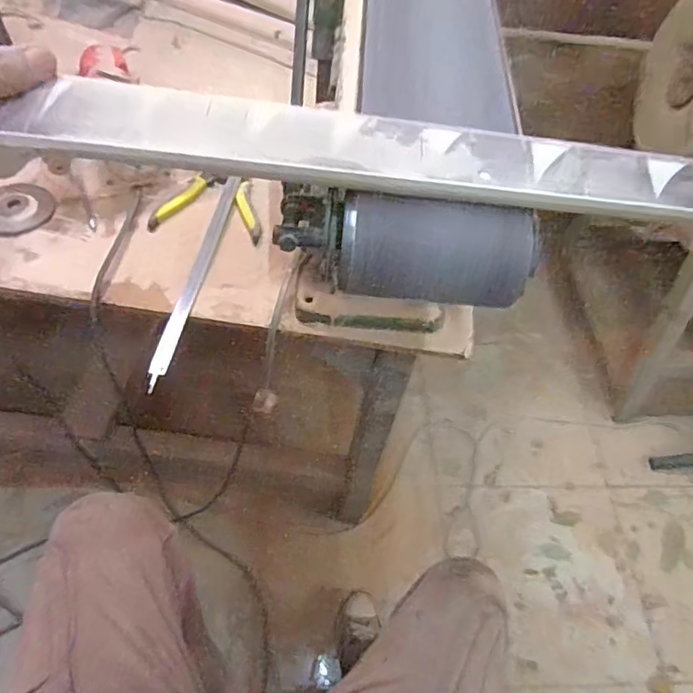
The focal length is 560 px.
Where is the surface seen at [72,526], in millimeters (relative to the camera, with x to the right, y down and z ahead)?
(-307, 203, 602)

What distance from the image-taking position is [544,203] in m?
0.316

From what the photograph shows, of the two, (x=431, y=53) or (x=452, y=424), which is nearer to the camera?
(x=431, y=53)

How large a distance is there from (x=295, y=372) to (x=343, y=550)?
0.399 metres

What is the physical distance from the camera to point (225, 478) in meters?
1.158

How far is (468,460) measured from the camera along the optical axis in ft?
4.271

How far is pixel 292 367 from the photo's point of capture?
1.245 meters

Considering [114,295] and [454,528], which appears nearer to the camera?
[114,295]

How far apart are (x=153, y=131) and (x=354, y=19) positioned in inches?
8.45

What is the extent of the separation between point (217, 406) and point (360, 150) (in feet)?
3.026

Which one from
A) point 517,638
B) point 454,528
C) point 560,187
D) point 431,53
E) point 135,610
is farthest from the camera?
point 454,528

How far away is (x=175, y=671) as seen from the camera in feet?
1.804

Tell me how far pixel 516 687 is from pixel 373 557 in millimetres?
355

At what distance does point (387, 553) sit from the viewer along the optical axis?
1.180 m

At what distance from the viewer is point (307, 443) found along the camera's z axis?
1.243 m

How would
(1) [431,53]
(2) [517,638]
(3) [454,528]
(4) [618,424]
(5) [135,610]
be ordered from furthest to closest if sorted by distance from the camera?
(4) [618,424] → (3) [454,528] → (2) [517,638] → (5) [135,610] → (1) [431,53]

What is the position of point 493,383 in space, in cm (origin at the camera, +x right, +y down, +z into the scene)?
(35.4, 9.6, 139.1)

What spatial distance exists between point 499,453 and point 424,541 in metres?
0.276

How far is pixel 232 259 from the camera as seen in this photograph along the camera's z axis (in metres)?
0.640

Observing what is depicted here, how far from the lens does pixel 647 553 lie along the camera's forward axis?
4.039ft

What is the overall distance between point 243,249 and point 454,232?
382mm

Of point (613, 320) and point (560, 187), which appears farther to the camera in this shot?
point (613, 320)

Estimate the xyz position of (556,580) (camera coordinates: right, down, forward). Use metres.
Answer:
(0.431, 0.488, 1.161)
